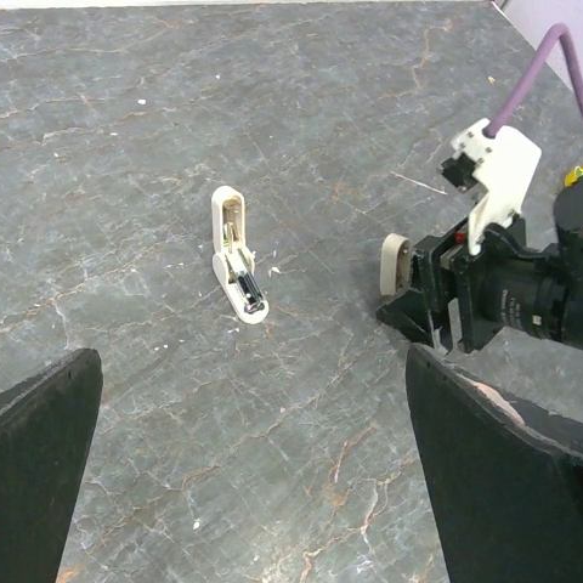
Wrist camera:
How far forward is the small white stapler at (233, 258), measured from the fingertips along where the gripper points? Roughly is fine. Reply in plain English.
=> 22 cm along the approach axis.
The small white stapler at (233, 258) is on the left or the right of the end effector? Reply in plain English.
=> The answer is left.
